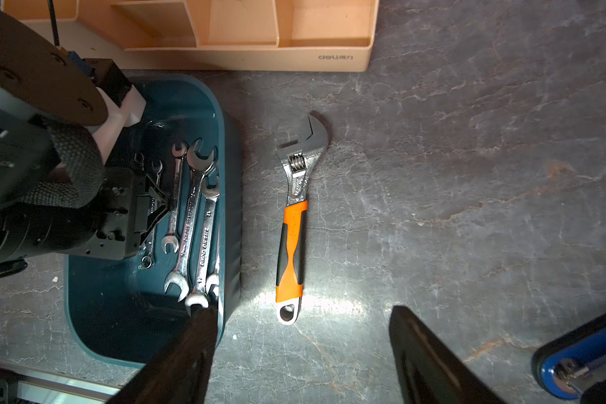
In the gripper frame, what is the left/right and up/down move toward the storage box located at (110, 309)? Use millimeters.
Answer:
Aligning the claw with the storage box located at (110, 309) in the gripper's own frame takes 211 millimeters left and 142 millimeters down.
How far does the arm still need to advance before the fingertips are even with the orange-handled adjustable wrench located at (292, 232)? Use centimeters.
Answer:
Measured along the approach axis, the fingertips are short of the orange-handled adjustable wrench located at (292, 232) by 14.1 centimeters.
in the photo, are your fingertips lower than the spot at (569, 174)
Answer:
Yes.
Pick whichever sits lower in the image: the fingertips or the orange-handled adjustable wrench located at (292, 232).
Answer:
In the image, the fingertips appear lower than the orange-handled adjustable wrench located at (292, 232).
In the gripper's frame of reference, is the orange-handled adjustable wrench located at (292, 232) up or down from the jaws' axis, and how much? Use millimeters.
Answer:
For the arm to point straight at the orange-handled adjustable wrench located at (292, 232), its up/down shift in gripper coordinates is 62 millimeters down.
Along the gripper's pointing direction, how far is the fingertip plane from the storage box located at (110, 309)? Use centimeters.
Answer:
Along where the gripper points, the separation between its tips and the storage box located at (110, 309) is 11.6 centimeters.
